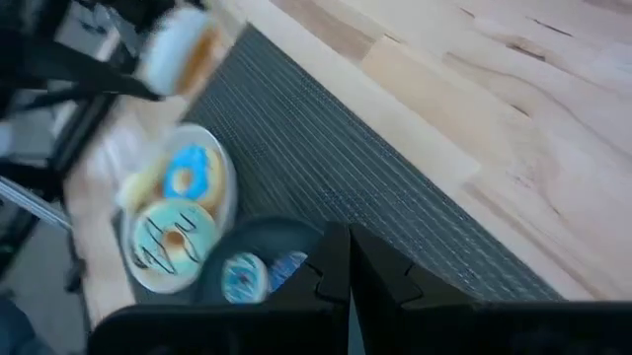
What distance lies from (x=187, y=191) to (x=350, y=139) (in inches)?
7.31

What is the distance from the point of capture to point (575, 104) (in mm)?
205

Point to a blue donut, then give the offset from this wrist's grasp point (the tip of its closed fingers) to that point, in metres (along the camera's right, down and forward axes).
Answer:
[186,177], offset (-0.155, -0.021, 0.245)

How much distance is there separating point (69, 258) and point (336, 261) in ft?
2.063

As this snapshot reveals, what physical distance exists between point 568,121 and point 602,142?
2.2 cm

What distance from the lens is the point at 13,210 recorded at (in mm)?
654

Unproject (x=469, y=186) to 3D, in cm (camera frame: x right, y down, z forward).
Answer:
(10.8, 0.5, 22.9)

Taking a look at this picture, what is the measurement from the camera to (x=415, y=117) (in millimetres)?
262

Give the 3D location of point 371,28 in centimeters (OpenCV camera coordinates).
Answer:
(5.1, -14.4, 30.4)

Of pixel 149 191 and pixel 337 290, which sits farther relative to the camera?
pixel 149 191

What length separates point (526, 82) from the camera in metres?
0.223

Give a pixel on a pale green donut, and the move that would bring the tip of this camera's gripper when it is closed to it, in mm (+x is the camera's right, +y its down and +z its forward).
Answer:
(173, 242), offset (-157, 45, 217)

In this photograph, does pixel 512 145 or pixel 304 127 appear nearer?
pixel 512 145

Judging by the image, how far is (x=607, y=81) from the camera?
199mm

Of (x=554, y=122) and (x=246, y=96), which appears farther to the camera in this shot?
(x=246, y=96)

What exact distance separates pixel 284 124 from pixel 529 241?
236 millimetres

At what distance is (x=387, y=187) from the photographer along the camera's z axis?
261mm

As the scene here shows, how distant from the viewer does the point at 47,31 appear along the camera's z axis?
2.534 ft

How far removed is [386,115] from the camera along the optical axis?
27.6cm
